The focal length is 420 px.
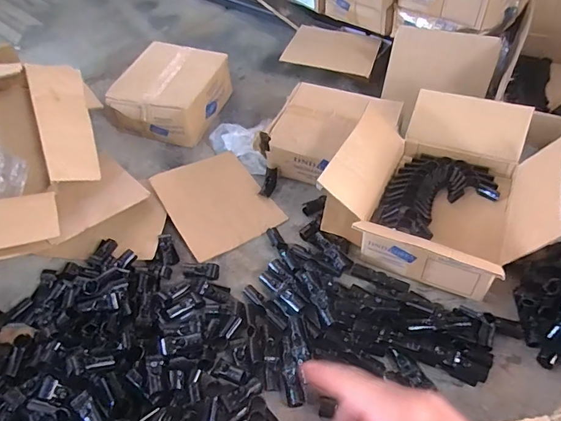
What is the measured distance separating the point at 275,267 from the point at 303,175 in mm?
292

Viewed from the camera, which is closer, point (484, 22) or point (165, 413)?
point (165, 413)

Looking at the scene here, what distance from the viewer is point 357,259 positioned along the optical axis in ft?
3.303

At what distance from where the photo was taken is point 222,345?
2.760 ft

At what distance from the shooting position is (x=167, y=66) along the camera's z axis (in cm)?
131.6

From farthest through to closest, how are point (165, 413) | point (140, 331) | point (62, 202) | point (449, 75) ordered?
point (449, 75) > point (62, 202) > point (140, 331) > point (165, 413)

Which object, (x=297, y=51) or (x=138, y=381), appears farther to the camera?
(x=297, y=51)

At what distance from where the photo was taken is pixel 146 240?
1.005m

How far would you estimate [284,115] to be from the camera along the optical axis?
116.5cm

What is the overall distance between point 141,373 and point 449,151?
867mm

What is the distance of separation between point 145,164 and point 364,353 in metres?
0.797

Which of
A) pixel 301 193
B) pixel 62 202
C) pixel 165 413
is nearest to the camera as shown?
pixel 165 413

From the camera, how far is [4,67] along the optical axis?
3.256ft

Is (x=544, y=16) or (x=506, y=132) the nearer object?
(x=506, y=132)

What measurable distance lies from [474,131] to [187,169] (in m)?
0.749

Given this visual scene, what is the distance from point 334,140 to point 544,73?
2.636 feet

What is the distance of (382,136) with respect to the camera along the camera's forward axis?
3.407 ft

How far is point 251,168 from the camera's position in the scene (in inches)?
47.32

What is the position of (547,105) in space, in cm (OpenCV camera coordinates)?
(82.2, -32.2, 132.7)

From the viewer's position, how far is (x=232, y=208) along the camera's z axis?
1.094 meters

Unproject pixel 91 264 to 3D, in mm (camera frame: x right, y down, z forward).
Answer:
(-437, 124, 963)

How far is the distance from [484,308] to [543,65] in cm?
95.0

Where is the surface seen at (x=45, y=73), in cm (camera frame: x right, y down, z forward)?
(-59.1, -34.3, 104.4)
